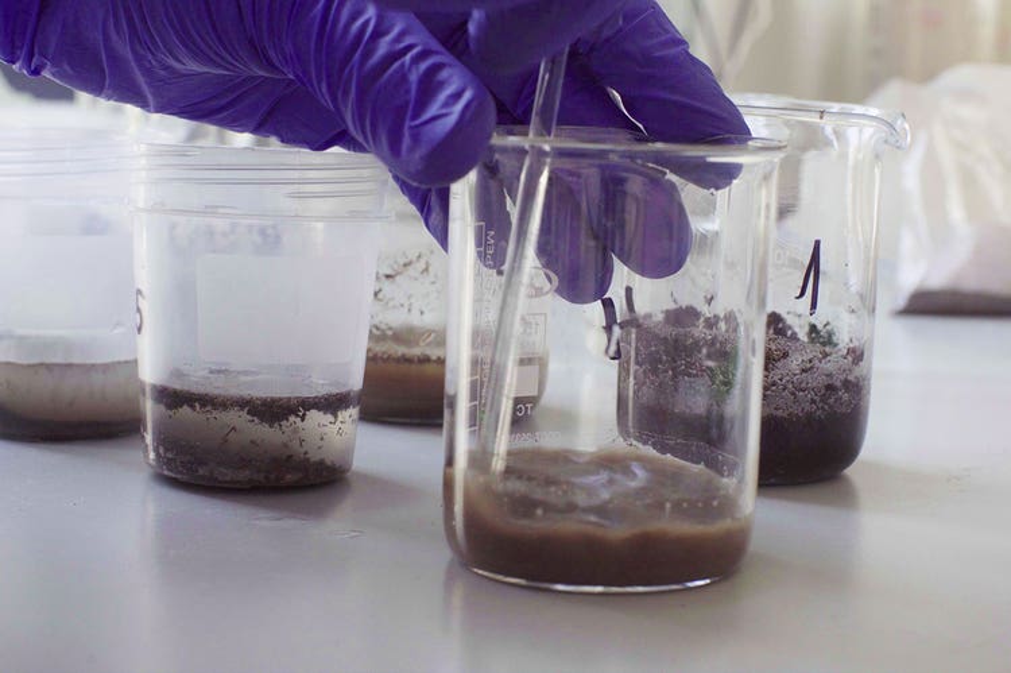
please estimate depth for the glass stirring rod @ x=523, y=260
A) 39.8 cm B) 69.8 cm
A) 39.8 cm
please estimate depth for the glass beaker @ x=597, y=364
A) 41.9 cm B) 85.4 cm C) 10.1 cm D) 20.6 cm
A) 41.9 cm
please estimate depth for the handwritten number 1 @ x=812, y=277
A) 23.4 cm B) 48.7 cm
B) 48.7 cm
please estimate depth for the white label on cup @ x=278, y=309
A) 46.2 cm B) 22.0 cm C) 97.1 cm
A) 46.2 cm
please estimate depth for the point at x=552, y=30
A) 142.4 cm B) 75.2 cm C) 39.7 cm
C) 39.7 cm
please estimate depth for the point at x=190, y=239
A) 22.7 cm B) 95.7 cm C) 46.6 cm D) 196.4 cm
C) 46.6 cm
